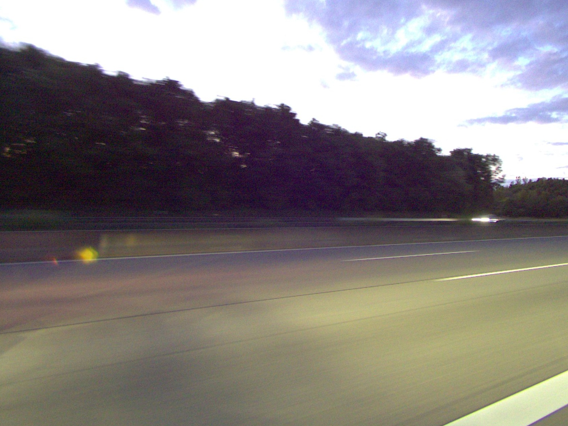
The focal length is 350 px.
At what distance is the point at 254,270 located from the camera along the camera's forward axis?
8.96m

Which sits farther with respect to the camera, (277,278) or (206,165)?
(206,165)

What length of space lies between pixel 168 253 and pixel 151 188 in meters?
26.0

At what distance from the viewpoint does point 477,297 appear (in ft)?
20.3

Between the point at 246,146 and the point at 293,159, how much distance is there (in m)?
5.56

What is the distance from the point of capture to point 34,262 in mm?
10584

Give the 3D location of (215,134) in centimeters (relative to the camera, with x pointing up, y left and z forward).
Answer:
(800, 722, 3808)

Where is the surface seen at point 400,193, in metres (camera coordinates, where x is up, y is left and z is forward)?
(2.84, -17.66, 52.20)

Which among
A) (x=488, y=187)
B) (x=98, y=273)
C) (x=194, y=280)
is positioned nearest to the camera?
(x=194, y=280)

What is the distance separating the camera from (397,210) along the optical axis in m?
53.0

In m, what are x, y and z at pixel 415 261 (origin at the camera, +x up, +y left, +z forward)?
(-1.46, -4.12, 10.74)

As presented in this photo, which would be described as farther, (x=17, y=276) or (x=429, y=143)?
(x=429, y=143)

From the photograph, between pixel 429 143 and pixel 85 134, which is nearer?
pixel 85 134

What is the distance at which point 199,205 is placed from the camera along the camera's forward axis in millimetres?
38330

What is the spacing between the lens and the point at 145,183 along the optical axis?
35.4 metres

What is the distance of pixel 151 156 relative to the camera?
34.0 m

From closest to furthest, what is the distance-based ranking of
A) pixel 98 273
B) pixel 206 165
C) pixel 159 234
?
pixel 98 273 < pixel 159 234 < pixel 206 165

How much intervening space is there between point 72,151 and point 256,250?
87.7 feet

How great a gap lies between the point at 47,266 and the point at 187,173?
2873 centimetres

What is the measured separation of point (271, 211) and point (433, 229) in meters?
24.8

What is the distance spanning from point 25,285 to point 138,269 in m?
2.27

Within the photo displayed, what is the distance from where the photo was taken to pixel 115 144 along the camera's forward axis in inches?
1331

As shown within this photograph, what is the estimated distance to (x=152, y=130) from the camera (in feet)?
116
